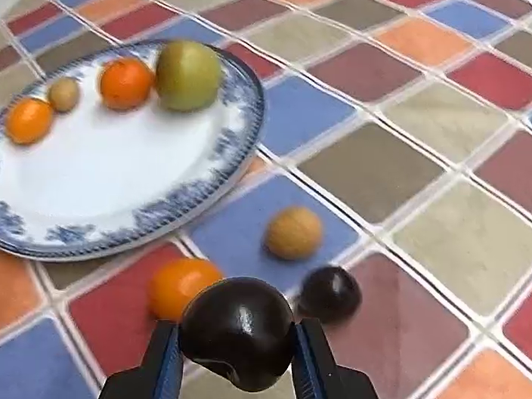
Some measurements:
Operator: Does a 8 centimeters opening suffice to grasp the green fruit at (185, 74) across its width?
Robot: Yes.
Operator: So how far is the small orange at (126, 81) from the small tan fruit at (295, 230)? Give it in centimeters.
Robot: 17.2
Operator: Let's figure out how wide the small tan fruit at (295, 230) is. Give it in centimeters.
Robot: 2.7
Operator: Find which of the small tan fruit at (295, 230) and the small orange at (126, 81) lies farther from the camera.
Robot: small orange
